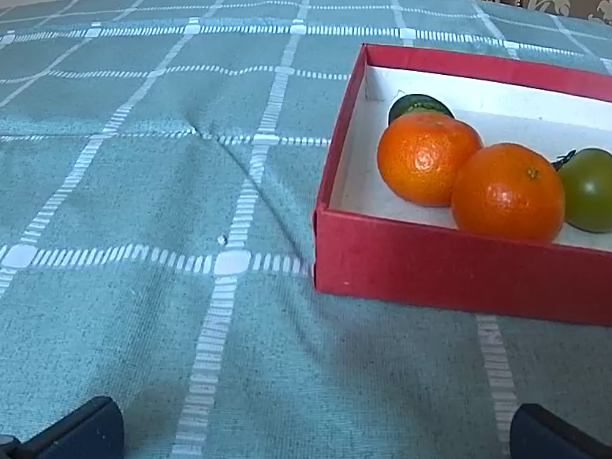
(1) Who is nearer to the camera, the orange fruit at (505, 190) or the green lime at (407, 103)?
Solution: the orange fruit
